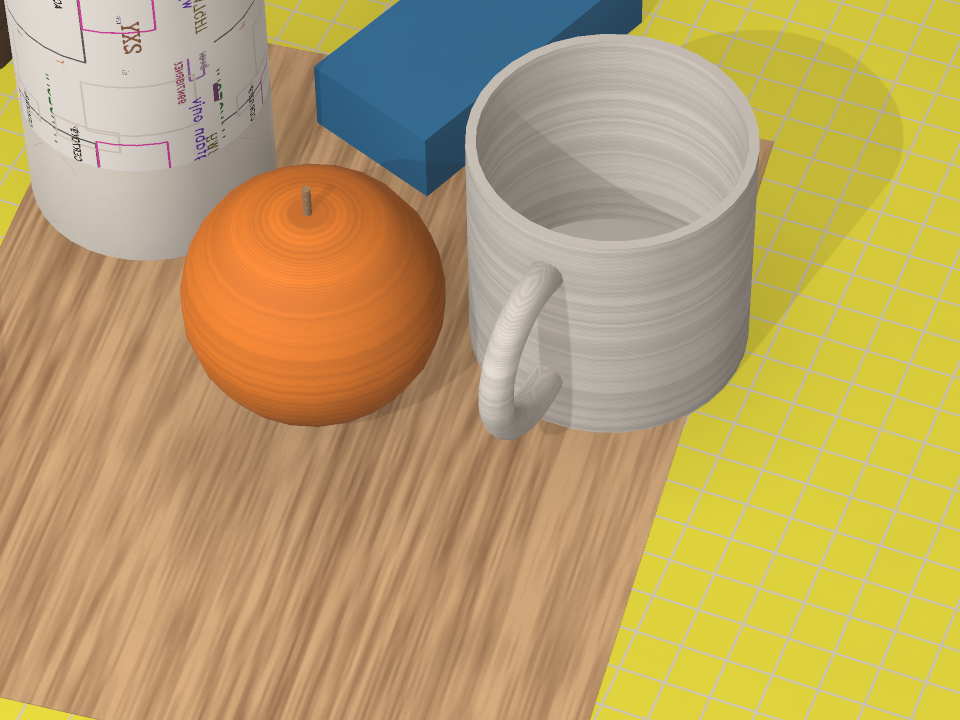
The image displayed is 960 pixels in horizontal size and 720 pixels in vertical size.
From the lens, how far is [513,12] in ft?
4.098

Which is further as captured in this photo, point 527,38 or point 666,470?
point 527,38

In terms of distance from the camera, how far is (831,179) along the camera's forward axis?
48.69 inches

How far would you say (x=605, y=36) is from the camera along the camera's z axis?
3.819 ft

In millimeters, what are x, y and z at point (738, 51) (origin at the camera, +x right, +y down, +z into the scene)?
(82, -98, 1272)

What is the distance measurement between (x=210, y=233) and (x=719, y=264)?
0.145m

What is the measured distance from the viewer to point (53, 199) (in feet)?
3.988

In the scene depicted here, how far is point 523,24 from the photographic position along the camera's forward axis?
124.6 cm

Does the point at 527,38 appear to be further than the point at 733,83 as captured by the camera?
Yes

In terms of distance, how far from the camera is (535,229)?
111.6cm

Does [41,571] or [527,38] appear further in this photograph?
[527,38]

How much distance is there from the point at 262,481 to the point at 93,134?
4.49 inches

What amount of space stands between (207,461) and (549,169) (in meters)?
0.136

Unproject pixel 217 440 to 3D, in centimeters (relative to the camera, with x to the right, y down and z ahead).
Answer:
(-7.7, 2.4, 117.3)

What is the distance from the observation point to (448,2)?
1.252 metres

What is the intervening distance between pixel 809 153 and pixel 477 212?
15.0cm

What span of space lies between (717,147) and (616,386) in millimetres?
78

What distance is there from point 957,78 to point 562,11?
0.127 metres

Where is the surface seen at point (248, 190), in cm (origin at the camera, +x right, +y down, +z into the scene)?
(-6.6, -4.8, 114.8)

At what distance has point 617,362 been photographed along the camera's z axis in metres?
1.149

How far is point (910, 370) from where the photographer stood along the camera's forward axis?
118.7 centimetres
